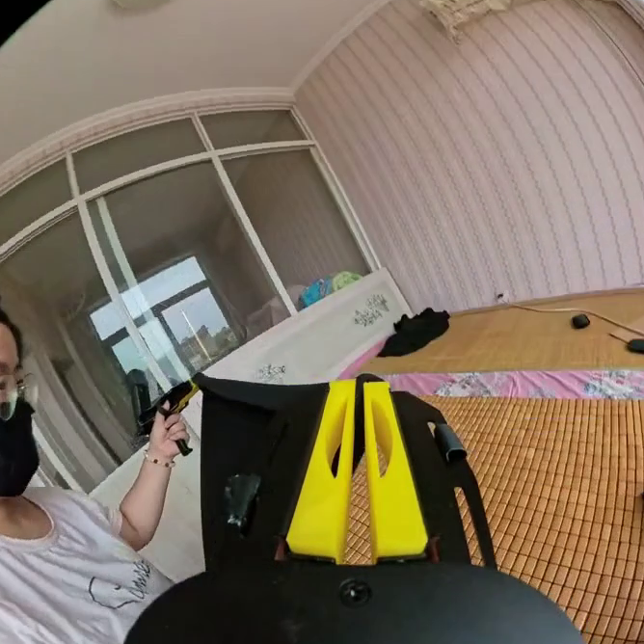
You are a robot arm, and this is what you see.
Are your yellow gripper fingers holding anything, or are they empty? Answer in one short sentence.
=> The yellow gripper fingers are empty.
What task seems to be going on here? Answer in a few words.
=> Handling hand-held grippers beside a bed
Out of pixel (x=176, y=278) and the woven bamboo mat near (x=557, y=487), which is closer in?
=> woven bamboo mat near (x=557, y=487)
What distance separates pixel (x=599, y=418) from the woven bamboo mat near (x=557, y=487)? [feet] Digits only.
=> 0.8
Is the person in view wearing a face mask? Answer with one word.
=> Yes
